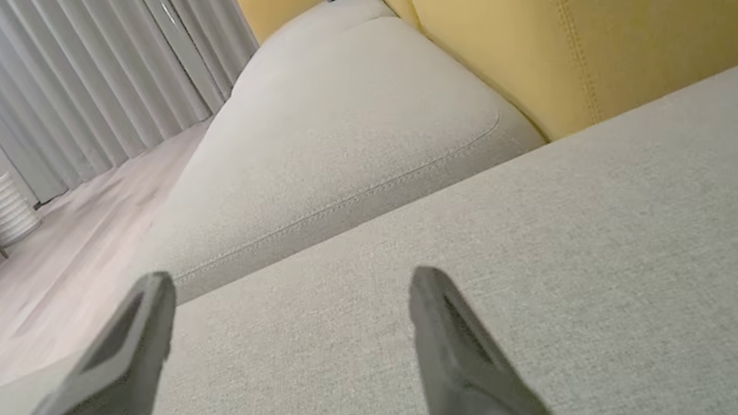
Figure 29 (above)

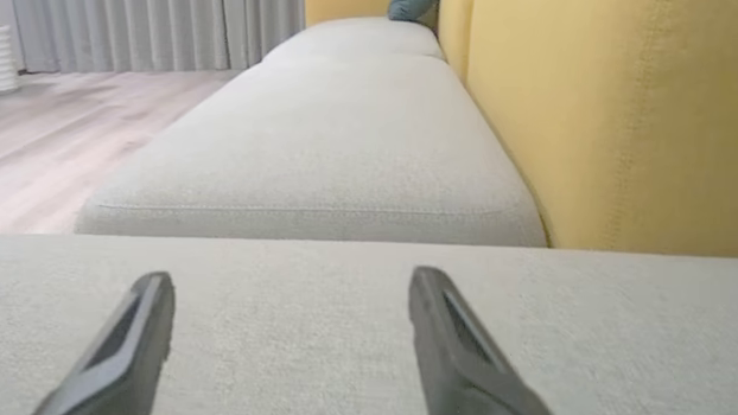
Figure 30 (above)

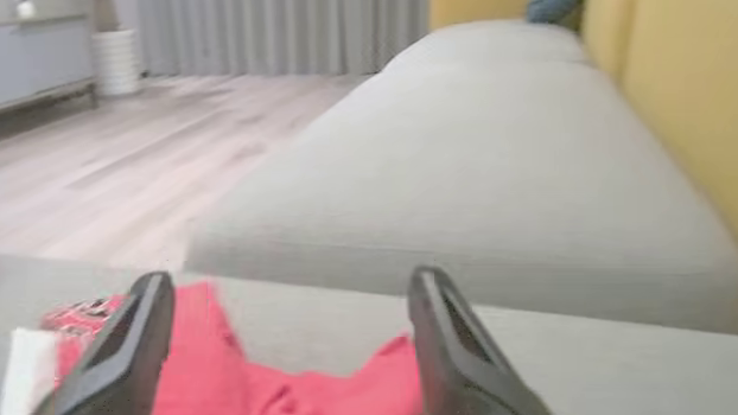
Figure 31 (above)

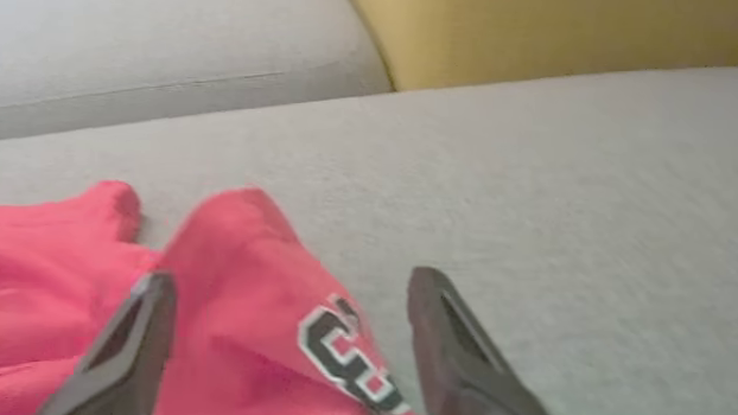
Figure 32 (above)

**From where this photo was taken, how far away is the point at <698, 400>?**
about 18.5 cm

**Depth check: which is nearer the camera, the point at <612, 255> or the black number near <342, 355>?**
the black number near <342, 355>

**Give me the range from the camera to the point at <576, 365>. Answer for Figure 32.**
about 19.4 cm

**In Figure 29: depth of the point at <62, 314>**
about 177.8 cm

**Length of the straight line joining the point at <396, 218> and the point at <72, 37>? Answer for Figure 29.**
about 387.7 cm

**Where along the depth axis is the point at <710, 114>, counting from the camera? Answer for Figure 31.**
about 79.2 cm

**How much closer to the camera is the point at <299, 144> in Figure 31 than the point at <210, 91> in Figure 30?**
226.3 cm

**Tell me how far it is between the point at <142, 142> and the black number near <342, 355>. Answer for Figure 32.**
about 24.4 cm

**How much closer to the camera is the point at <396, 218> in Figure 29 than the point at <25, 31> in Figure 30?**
331.0 cm

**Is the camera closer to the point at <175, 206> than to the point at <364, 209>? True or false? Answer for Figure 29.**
false

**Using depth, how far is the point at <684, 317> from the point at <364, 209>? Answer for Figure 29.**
about 42.2 cm

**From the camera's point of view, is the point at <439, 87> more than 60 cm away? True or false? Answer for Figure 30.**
true

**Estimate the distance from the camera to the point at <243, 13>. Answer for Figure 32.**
about 62.7 cm

